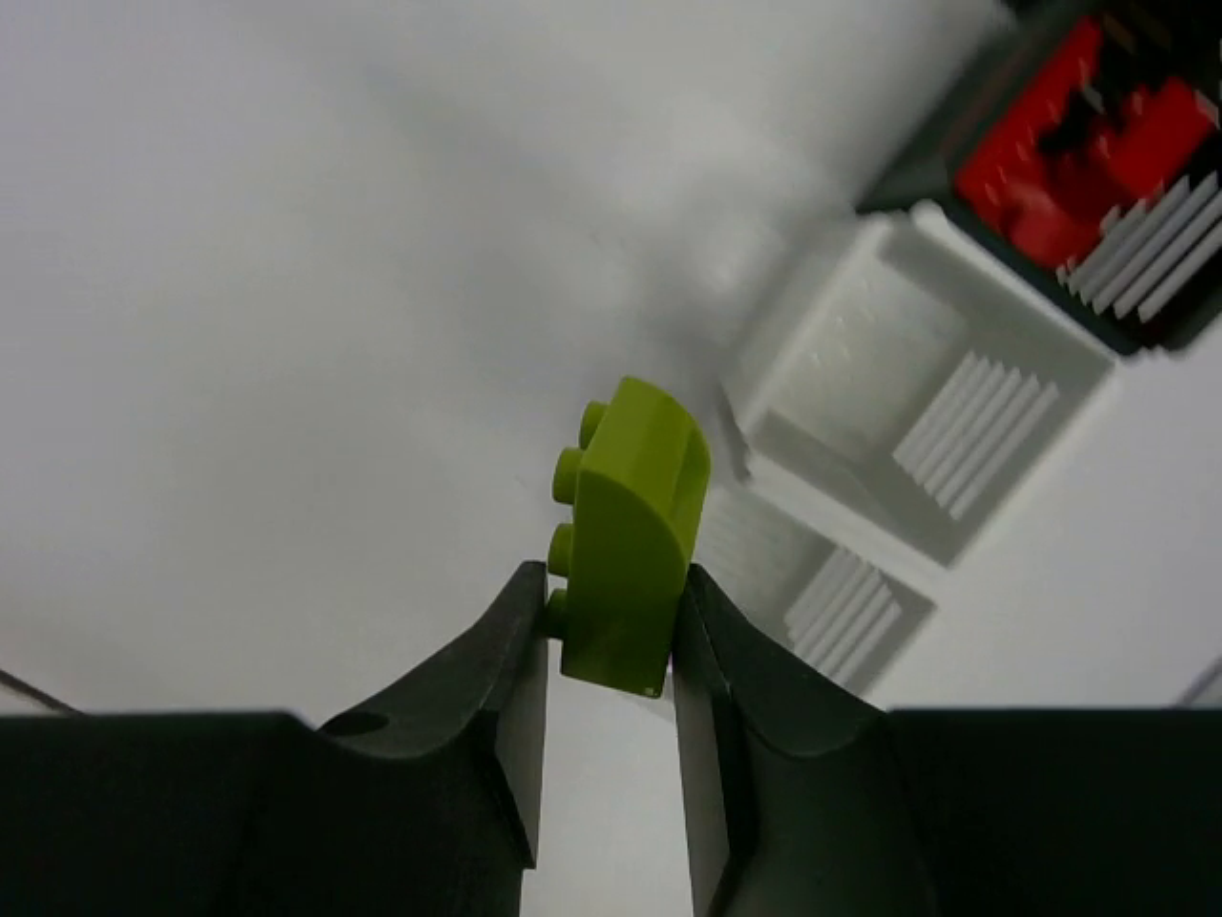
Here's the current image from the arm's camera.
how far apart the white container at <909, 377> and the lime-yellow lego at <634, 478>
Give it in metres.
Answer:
0.230 m
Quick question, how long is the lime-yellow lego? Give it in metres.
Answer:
0.054 m
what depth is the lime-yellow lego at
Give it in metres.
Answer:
0.114 m
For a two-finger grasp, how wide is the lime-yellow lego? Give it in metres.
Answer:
0.021 m
